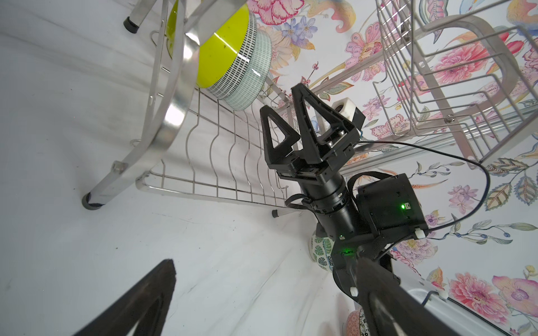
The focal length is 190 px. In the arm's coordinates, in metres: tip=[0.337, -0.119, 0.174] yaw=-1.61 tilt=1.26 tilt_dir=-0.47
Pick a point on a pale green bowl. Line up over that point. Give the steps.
Pale green bowl: pixel (253, 76)
Going straight down, the gripper lands at: (123, 284)
Offset right in the picture ≈ 0.019 m
Offset up in the picture ≈ 0.205 m
Picture right, in the arm's axes = (cos(yaw), sin(yaw)) = (cos(-1.61), sin(-1.61)) = (-0.039, -0.999)
Picture up, in the arm's axes = (-sin(yaw), cos(yaw)) = (0.999, -0.039)
Move = offset right × picture right + offset up × picture up = 0.019 × (-0.039, -0.999) + 0.205 × (0.999, -0.039) = (0.204, -0.027) m
New position = tip + move = (0.337, -0.119) + (0.204, -0.027) = (0.541, -0.146) m
Distance to move = √(0.204² + (-0.027)²) = 0.206 m
Lined up before moving (within 0.02 m)? 0.206 ≥ 0.02, so no
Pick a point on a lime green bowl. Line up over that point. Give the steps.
Lime green bowl: pixel (221, 55)
Going straight down, the gripper lands at: (123, 284)
Offset right in the picture ≈ -0.023 m (as if seen from straight overhead; perspective puts the point's pixel right of the landing spot)
Offset up in the picture ≈ 0.197 m
Picture right, in the arm's axes = (cos(yaw), sin(yaw)) = (cos(-1.61), sin(-1.61)) = (-0.039, -0.999)
Picture up, in the arm's axes = (-sin(yaw), cos(yaw)) = (0.999, -0.039)
Move = offset right × picture right + offset up × picture up = -0.023 × (-0.039, -0.999) + 0.197 × (0.999, -0.039) = (0.198, 0.015) m
New position = tip + move = (0.337, -0.119) + (0.198, 0.015) = (0.535, -0.104) m
Distance to move = √(0.198² + 0.015²) = 0.199 m
Lined up before moving (within 0.02 m)? 0.199 ≥ 0.02, so no
